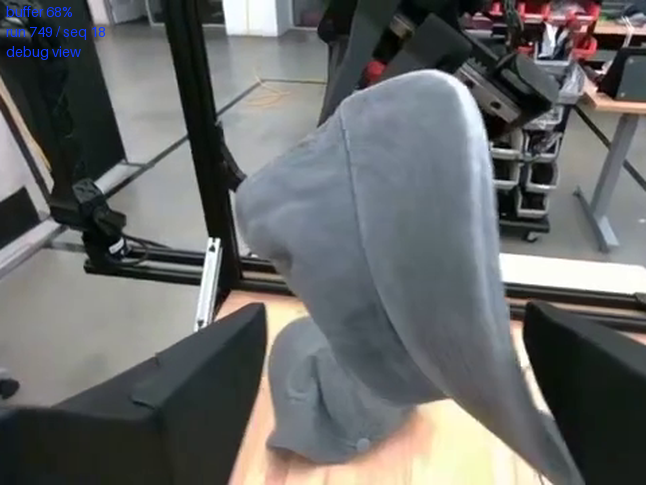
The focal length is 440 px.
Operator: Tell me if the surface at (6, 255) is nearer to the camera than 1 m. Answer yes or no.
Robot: no
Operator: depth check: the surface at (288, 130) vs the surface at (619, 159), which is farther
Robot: the surface at (288, 130)
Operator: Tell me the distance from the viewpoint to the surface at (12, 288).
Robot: 2.16 m
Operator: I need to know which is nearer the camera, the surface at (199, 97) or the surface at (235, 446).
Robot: the surface at (235, 446)
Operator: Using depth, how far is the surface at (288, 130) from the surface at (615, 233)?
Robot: 2.59 m
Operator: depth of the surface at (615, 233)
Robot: 2.33 m
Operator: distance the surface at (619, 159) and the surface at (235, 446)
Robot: 2.75 m
